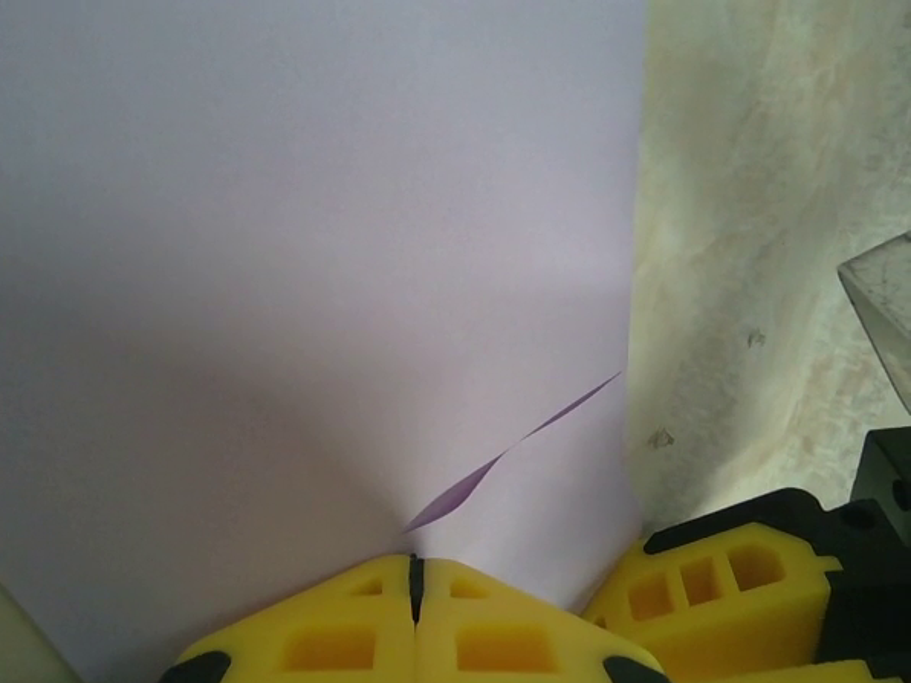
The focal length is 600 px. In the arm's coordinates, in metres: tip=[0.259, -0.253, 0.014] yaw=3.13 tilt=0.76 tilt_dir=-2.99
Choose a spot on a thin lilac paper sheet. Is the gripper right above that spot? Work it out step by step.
Thin lilac paper sheet: pixel (286, 260)
Going straight down, the gripper lands at: (405, 582)
Offset right in the picture ≈ -0.019 m
Offset up in the picture ≈ 0.054 m
Picture right, in the arm's axes = (cos(yaw), sin(yaw)) = (cos(3.13), sin(3.13)) = (-1.000, 0.012)
Picture up, in the arm's axes = (-sin(yaw), cos(yaw)) = (-0.012, -1.000)
Move = offset right × picture right + offset up × picture up = -0.019 × (-1.000, 0.012) + 0.054 × (-0.012, -1.000) = (0.018, -0.054) m
Goal = tip + move = (0.259, -0.253) + (0.018, -0.054) = (0.277, -0.307) m
Distance to move = √(0.018² + (-0.054)²) = 0.057 m
Lined up (within 0.02 m)? 0.057 ≥ 0.02, so no
